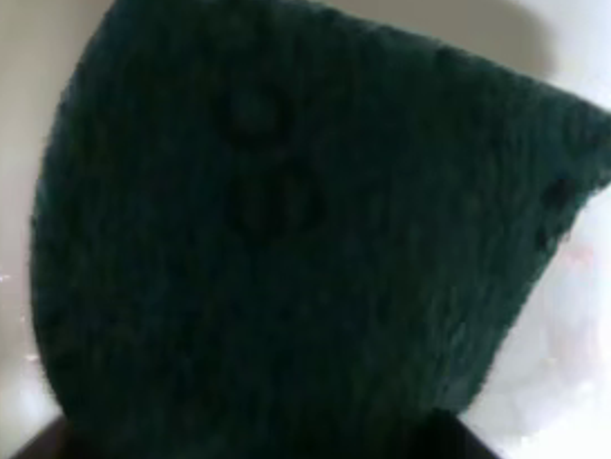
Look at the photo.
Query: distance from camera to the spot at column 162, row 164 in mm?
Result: 78 millimeters
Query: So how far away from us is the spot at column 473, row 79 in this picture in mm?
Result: 82 millimeters
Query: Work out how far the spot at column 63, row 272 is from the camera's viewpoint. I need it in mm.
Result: 79 millimeters
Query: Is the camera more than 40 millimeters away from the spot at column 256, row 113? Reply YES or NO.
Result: YES
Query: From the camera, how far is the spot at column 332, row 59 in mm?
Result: 79 millimeters
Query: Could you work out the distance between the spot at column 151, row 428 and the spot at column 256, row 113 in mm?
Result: 36 millimeters
